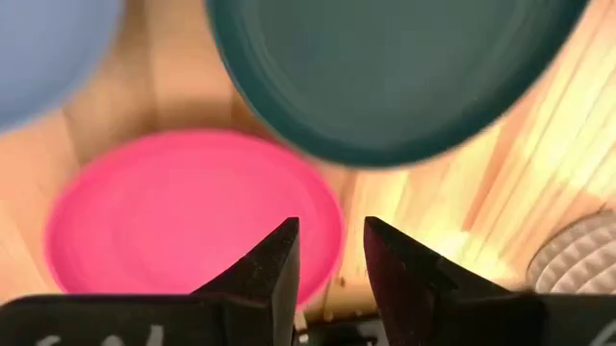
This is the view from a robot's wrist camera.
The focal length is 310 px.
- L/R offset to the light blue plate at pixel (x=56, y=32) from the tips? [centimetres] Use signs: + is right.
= -12.4
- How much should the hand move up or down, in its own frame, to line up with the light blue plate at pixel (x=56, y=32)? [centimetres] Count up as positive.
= 6.7
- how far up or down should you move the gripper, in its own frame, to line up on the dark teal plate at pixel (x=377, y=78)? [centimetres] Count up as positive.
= 4.4
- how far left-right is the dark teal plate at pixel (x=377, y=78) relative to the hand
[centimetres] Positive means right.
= 3.3
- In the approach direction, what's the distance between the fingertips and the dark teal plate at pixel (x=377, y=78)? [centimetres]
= 10.2
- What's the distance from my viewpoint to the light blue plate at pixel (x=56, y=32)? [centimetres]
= 14.0
